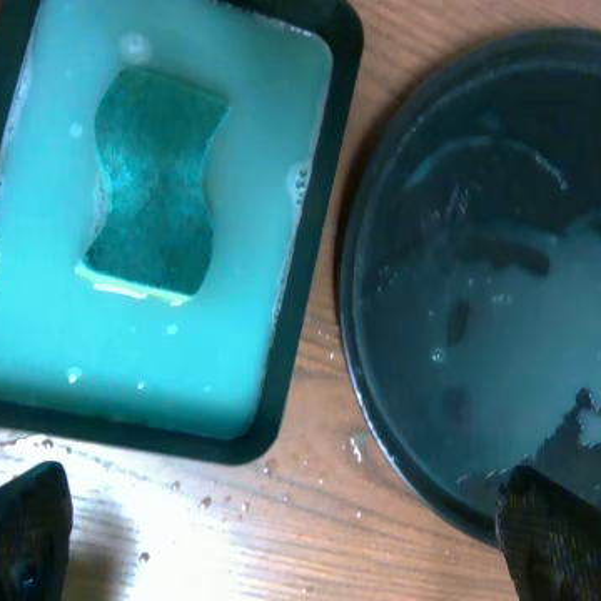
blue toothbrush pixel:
Blue toothbrush not visible.
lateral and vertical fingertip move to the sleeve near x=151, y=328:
Not found.
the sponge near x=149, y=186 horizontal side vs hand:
Left.
